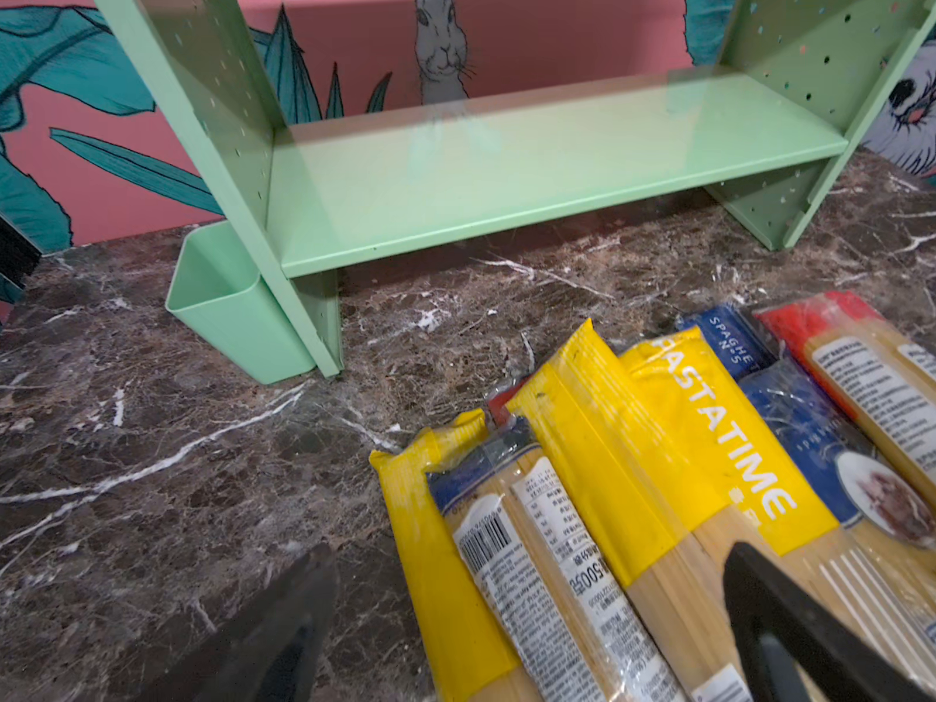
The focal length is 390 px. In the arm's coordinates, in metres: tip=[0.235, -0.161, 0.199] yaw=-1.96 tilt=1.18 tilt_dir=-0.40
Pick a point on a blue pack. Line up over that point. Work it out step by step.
Blue pack: at (727, 332)
Where the gripper would land: (517, 638)
Gap right in the image ≈ 0.182 m
Gap up in the image ≈ 0.204 m
Image right, in the arm's axes = (cos(yaw), sin(yaw)) = (cos(-1.96), sin(-1.96)) = (-0.379, -0.925)
Image up, in the arm's axes = (-sin(yaw), cos(yaw)) = (0.925, -0.379)
Move = gap right · image right + gap up · image up = 0.182 · (-0.379, -0.925) + 0.204 · (0.925, -0.379) = (0.120, -0.246) m
Target = tip + move = (0.235, -0.161) + (0.120, -0.246) = (0.355, -0.407) m
Distance to move = √(0.120² + (-0.246)²) = 0.274 m
Lined up already (within 0.02 m)? 0.274 ≥ 0.02, so no
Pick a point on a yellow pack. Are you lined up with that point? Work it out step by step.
Yellow pack: at (696, 401)
Where the gripper would land: (517, 638)
Gap right in the image ≈ 0.119 m
Gap up in the image ≈ 0.119 m
Image right, in the arm's axes = (cos(yaw), sin(yaw)) = (cos(-1.96), sin(-1.96)) = (-0.379, -0.925)
Image up, in the arm's axes = (-sin(yaw), cos(yaw)) = (0.925, -0.379)
Move = gap right · image right + gap up · image up = 0.119 · (-0.379, -0.925) + 0.119 · (0.925, -0.379) = (0.065, -0.155) m
Target = tip + move = (0.235, -0.161) + (0.065, -0.155) = (0.300, -0.316) m
Distance to move = √(0.065² + (-0.155)²) = 0.168 m
Lined up (within 0.02 m)? 0.168 ≥ 0.02, so no
